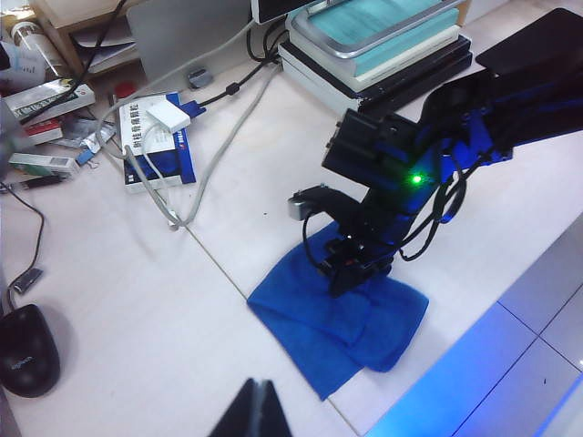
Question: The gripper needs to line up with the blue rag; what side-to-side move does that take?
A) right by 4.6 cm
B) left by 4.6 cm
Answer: A) right by 4.6 cm

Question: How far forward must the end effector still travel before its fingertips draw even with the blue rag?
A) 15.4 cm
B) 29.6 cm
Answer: B) 29.6 cm

